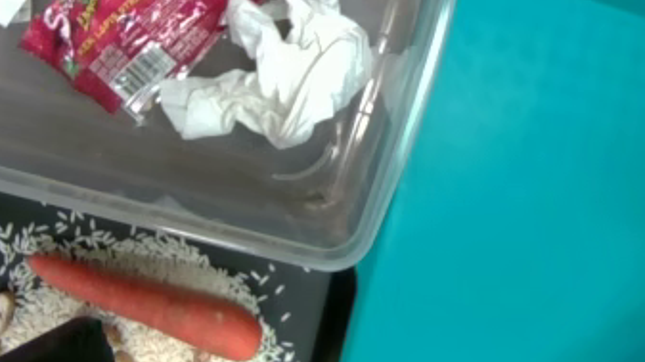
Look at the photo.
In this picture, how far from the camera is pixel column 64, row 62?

12.7 in

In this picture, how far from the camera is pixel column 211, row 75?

13.9 in

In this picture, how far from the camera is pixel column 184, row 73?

13.6 in

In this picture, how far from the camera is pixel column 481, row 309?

15.3 in

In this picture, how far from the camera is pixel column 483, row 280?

15.2 in

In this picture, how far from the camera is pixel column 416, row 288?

15.1 in

